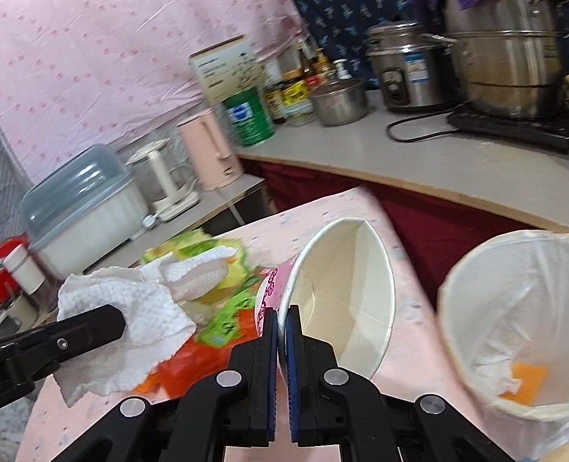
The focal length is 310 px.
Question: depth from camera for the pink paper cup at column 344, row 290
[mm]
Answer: 164 millimetres

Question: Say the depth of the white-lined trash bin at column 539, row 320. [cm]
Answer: 33.3 centimetres

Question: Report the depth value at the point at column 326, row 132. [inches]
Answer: 34.0 inches

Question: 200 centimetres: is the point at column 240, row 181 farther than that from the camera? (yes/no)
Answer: no

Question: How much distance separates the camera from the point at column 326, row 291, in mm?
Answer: 166 millimetres

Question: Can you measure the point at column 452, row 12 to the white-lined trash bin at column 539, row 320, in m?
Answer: 0.553 metres

